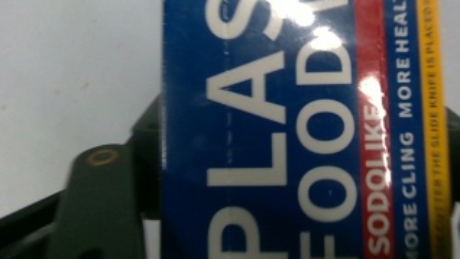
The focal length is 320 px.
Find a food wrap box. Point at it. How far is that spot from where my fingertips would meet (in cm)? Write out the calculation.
Where the fingertips would meet: at (294, 104), depth ≈ 11.2 cm
Food wrap box: at (305, 172), depth ≈ 5.5 cm
Forward = object depth - fingertip depth = 5.5 - 11.2 = -5.7 cm
Right of the fingertips ≈ -0.2 cm
Down from the fingertips ≈ 0.9 cm
Distance = √(forward² + right² + down²) = √((-5.7)² + (-0.2)² + 0.9²) = 5.8 cm
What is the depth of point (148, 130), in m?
0.07
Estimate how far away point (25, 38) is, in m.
0.11
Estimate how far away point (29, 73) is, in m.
0.11
